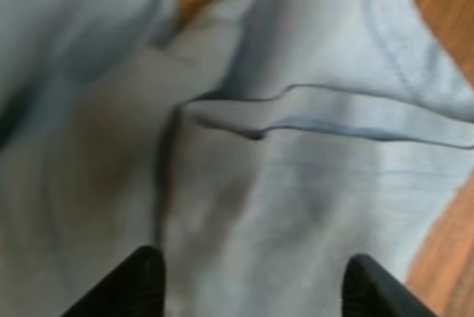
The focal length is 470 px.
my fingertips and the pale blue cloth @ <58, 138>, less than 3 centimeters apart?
No.
